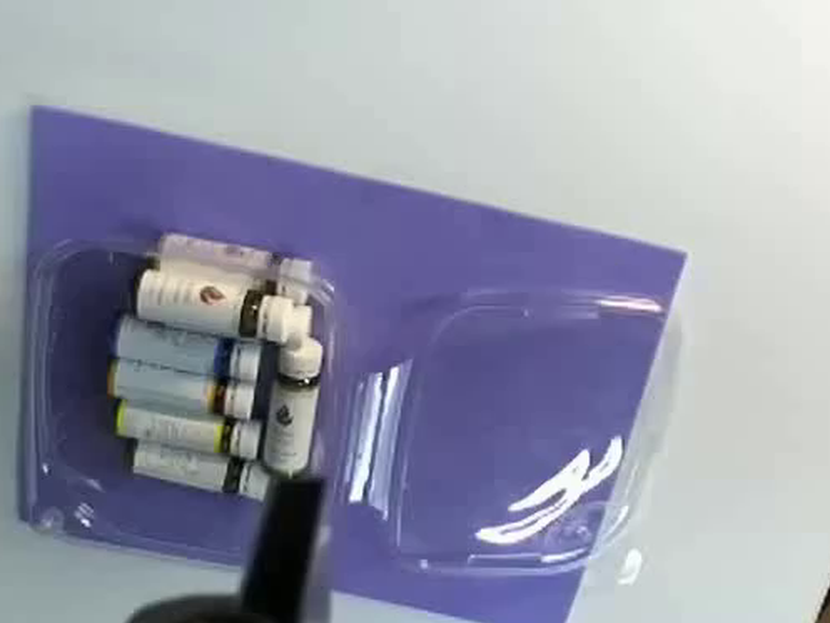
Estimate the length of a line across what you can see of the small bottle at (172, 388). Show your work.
Physical span ≈ 7.6 cm
Opposite edges: (109, 377), (254, 404)
Apparent span = √((254 − 109)² + (404 − 377)²) = 147 px
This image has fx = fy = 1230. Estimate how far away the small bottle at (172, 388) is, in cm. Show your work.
Depth = focal length × physical span / apparent span = 1230 × 7.6 / 147 = 63.6 cm
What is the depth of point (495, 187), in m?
0.59
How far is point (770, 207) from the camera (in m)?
0.59
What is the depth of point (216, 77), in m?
0.57
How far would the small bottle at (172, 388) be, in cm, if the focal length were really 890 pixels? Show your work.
Depth = focal length × physical span / apparent span = 890 × 7.6 / 147 = 46.0 cm
